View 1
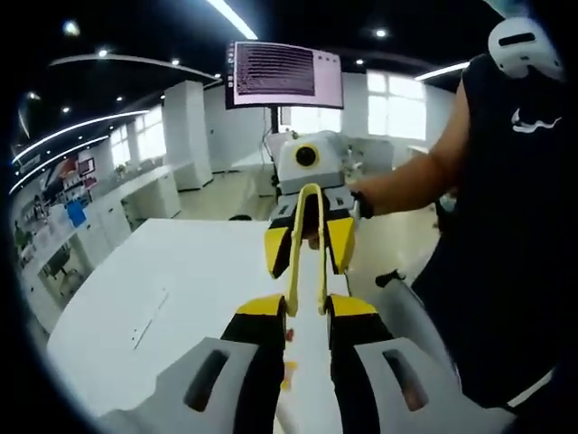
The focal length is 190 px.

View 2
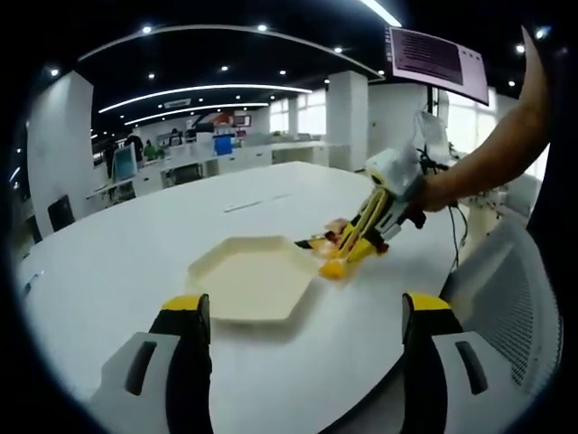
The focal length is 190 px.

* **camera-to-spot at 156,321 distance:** 0.06 m
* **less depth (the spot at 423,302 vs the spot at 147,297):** the spot at 423,302
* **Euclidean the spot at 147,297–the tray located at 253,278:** 0.21 m
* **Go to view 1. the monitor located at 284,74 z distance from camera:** 0.69 m
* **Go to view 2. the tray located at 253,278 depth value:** 0.30 m
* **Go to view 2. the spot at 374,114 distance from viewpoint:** 4.44 m
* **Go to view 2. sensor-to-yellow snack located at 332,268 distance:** 0.31 m
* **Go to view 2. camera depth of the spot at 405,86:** 3.49 m
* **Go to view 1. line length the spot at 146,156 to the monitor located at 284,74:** 5.51 m
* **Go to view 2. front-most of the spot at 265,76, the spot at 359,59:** the spot at 359,59
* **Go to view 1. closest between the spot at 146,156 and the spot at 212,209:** the spot at 212,209
